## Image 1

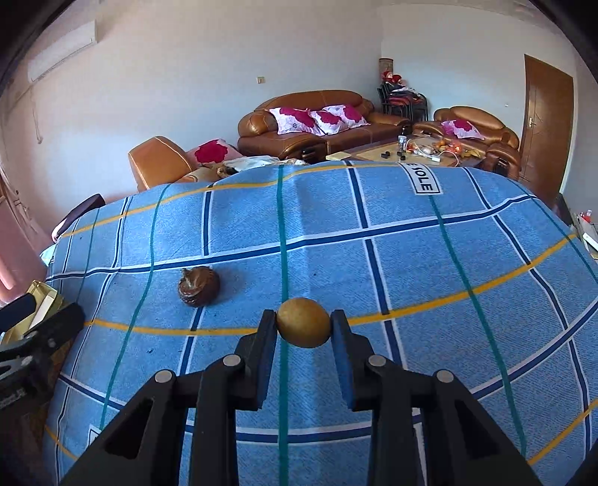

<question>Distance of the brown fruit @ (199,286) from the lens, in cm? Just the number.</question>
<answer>18.3</answer>
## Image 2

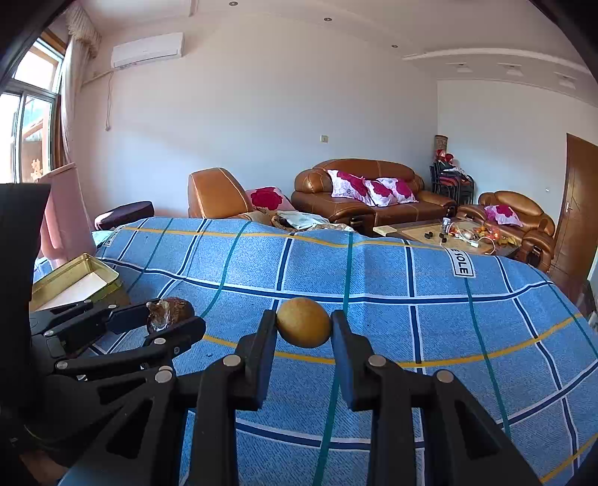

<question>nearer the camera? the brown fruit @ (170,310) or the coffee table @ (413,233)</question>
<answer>brown fruit</answer>
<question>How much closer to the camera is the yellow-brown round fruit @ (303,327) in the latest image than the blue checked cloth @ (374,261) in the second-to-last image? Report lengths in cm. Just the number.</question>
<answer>8.5</answer>
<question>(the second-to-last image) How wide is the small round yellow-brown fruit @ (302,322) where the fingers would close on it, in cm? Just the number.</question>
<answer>2.6</answer>
